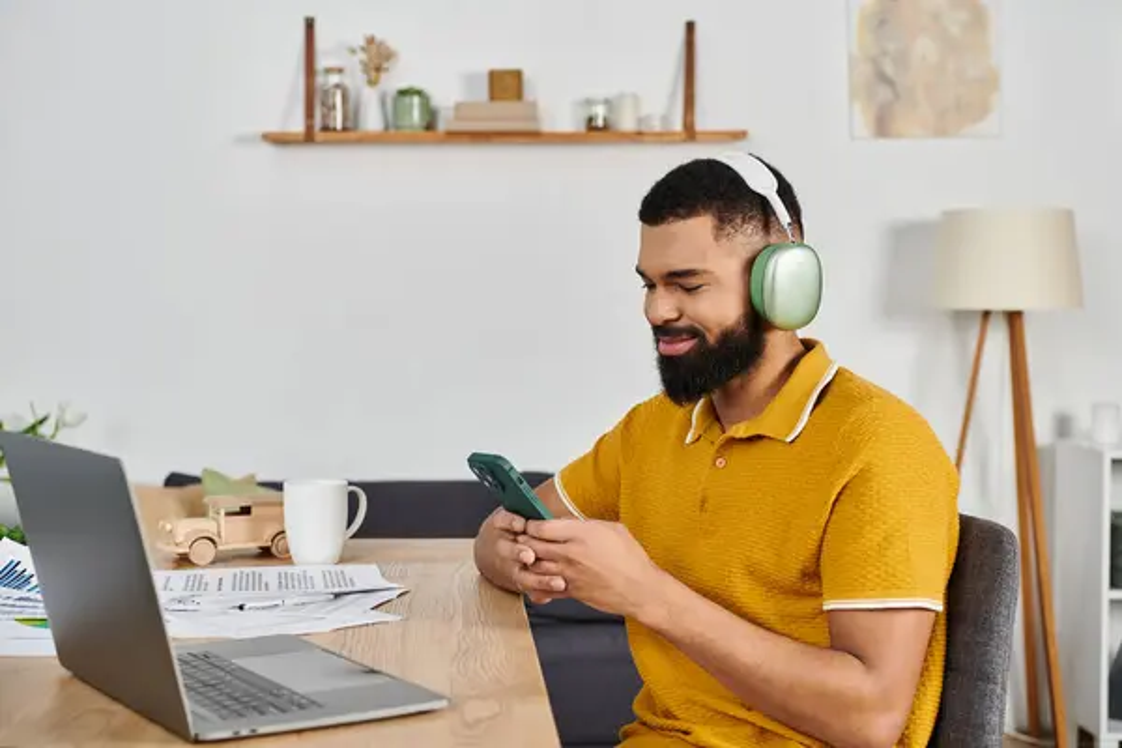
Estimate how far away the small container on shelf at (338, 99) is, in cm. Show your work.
Edge pixels: (336, 66), (335, 131)
Physical size ≈ 16.3 cm
Size in the image = √((336 − 335)² + (131 − 66)²) = 65 px
Focal length ≈ 1460 px
Depth = focal length × physical size / size in the image = 1460 × 16.3 / 65 = 366.1 cm
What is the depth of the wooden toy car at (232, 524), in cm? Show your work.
Edge pixels: (159, 534), (284, 525)
Physical size ≈ 17.1 cm
Size in the image = √((284 − 159)² + (534 − 525)²) = 125 px
Depth = focal length × physical size / size in the image = 1460 × 17.1 / 125 = 199.7 cm
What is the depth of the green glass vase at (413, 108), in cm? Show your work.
Edge pixels: (412, 86), (412, 130)
Physical size ≈ 11.0 cm
Size in the image = 130 − 86 = 44 px
Depth = focal length × physical size / size in the image = 1460 × 11.0 / 44 = 365.0 cm
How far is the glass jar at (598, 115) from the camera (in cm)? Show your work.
Edge pixels: (597, 98), (597, 131)
Physical size ≈ 8.2 cm
Size in the image = 131 − 98 = 33 px
Depth = focal length × physical size / size in the image = 1460 × 8.2 / 33 = 362.8 cm
